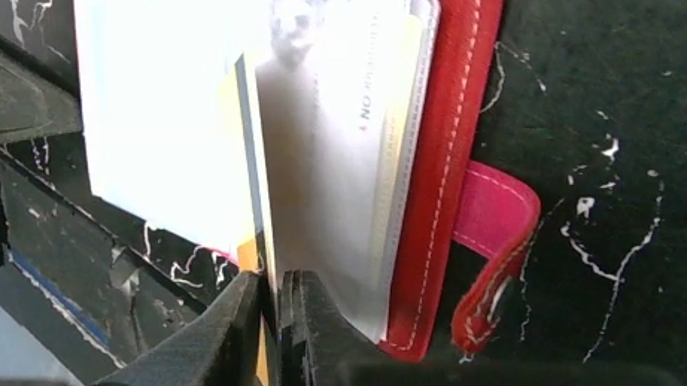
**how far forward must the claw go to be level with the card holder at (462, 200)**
9 mm

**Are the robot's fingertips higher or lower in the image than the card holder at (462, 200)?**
lower

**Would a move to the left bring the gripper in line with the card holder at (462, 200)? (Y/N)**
N

